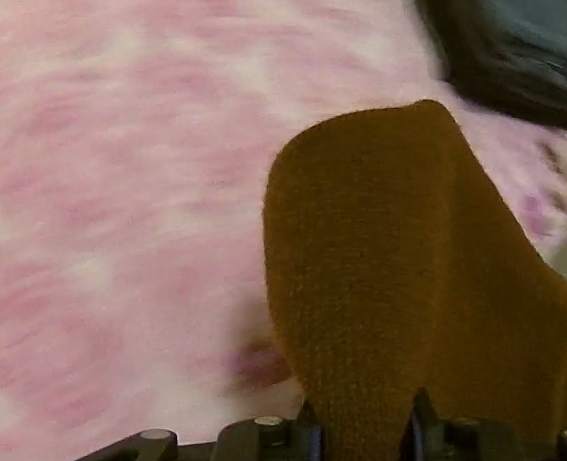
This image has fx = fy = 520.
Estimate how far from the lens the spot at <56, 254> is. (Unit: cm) Its depth is about 29.5 cm.
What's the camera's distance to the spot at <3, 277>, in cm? Looks like 27.5 cm.
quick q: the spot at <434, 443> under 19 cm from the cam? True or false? true
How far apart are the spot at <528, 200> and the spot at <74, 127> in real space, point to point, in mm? 466 mm
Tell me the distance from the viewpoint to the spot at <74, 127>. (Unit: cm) Looks like 32.9 cm.
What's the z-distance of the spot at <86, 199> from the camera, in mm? It's about 317 mm away.
